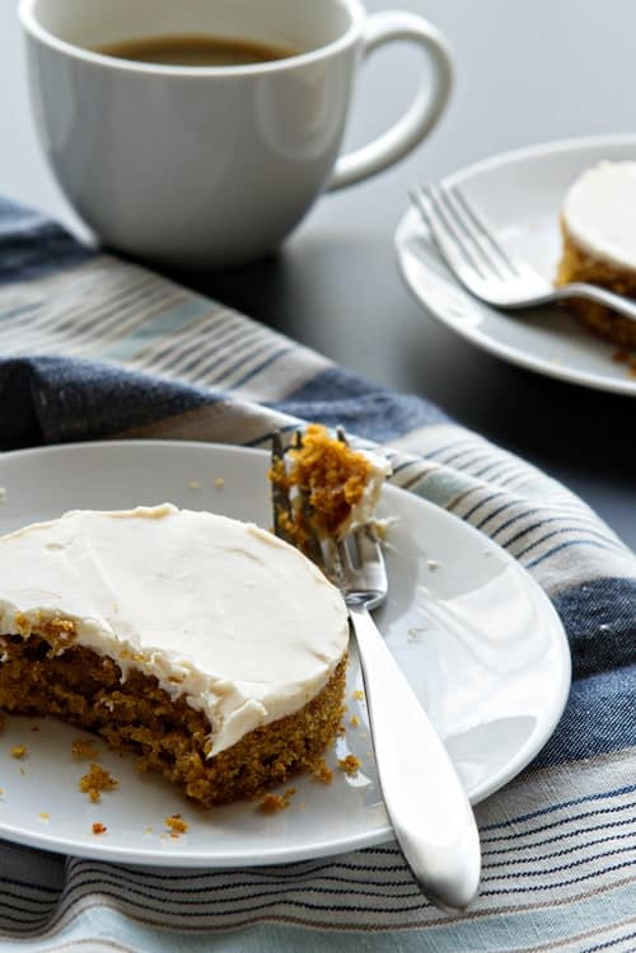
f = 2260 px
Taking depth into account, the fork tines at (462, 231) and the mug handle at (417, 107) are 6.2 centimeters apart.
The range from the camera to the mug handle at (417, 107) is 80.5 centimeters.
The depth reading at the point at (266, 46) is 77.4 centimeters.
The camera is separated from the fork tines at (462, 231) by 76.7 centimeters.
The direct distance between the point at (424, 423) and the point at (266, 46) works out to 15.9 centimeters.
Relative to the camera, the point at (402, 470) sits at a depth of 66.4 centimeters.
